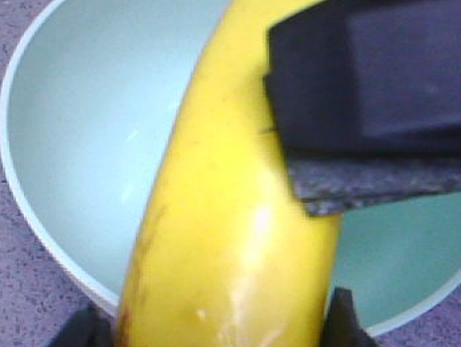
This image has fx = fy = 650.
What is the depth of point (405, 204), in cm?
29.3
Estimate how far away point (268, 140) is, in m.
0.115
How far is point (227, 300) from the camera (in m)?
0.106
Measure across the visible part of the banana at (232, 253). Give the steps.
Physical size ≈ 3.5 cm
Opposite edges: (135, 245), (331, 263)
Apparent size = √((331 − 135)² + (263 − 245)²) = 197 px
